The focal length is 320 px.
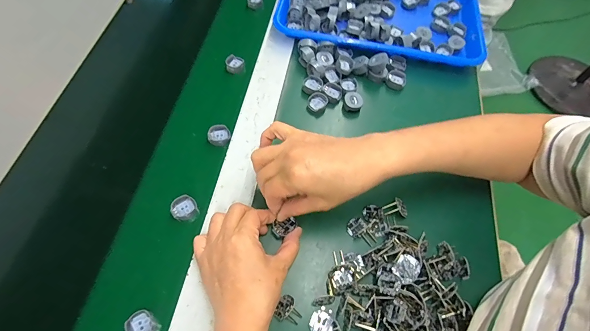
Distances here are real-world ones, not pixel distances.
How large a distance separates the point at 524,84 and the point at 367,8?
1328 mm

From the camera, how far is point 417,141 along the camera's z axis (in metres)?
0.317

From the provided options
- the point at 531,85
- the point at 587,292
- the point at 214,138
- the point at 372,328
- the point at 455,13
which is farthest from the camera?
the point at 531,85

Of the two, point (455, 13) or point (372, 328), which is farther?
point (455, 13)

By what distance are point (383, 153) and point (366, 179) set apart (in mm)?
29

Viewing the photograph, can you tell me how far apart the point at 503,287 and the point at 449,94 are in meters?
0.293

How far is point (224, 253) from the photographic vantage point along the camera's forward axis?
11.91 inches

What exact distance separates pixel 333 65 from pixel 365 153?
0.224 meters

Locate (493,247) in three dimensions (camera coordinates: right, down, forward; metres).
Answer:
(0.233, 0.097, 0.376)

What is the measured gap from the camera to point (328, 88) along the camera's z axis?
461 mm

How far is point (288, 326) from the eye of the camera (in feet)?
1.072

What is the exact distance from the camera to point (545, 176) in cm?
33.4

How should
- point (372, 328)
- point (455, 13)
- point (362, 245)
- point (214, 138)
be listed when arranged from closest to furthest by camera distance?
point (372, 328), point (362, 245), point (214, 138), point (455, 13)

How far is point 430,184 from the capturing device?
40.2 cm

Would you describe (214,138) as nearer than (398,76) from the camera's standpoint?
Yes

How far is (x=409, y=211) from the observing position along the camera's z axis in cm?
40.5

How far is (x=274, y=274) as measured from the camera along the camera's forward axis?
0.308 m

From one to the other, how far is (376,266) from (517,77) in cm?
156.8

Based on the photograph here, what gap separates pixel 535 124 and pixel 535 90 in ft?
4.514

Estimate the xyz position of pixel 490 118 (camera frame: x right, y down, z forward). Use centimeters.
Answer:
(21.2, -5.1, 34.9)

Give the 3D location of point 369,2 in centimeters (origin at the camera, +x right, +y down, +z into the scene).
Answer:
(12.4, -27.2, 53.6)

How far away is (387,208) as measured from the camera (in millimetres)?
385

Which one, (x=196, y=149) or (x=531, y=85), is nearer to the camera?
(x=196, y=149)
